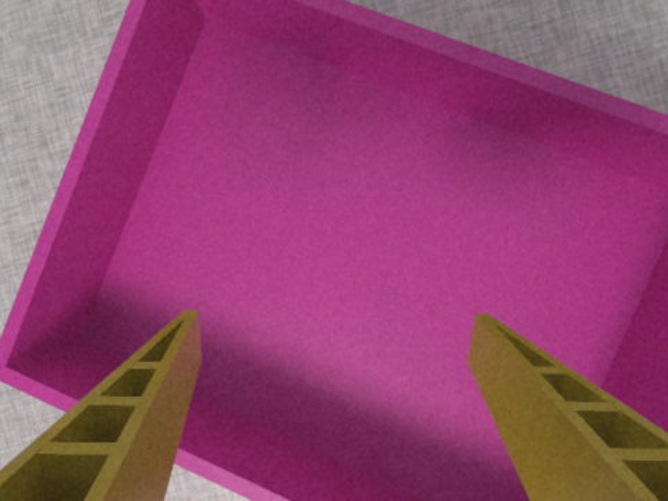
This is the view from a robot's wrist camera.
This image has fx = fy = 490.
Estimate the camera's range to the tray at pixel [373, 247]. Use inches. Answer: 8in.
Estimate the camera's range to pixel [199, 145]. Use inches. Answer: 8in.
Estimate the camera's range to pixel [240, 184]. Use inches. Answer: 8in.
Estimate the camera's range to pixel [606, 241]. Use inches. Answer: 8in.
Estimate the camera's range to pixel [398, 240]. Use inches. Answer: 8in.
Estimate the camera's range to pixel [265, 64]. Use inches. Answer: 8in.
